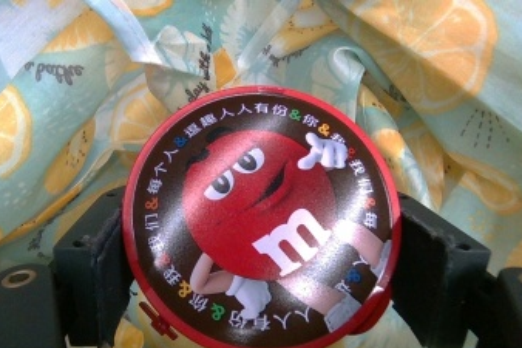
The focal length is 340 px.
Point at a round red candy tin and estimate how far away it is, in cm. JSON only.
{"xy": [261, 208], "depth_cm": 7.5}
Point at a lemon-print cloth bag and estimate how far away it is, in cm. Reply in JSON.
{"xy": [40, 84], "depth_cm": 9.8}
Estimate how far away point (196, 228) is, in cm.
7.4
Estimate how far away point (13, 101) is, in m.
0.098
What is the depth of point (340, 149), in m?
0.077
